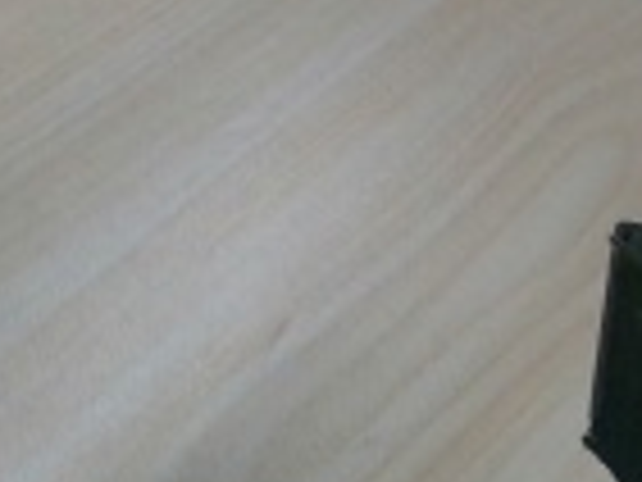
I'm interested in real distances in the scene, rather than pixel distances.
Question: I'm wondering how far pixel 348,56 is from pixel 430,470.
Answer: The segment joining pixel 430,470 and pixel 348,56 has a length of 8.4 cm.

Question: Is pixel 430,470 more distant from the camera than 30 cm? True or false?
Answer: false

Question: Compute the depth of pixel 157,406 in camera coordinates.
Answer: Pixel 157,406 has a depth from the camera of 15.0 cm.

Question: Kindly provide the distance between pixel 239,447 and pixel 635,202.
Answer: The segment joining pixel 239,447 and pixel 635,202 has a length of 9.3 cm.

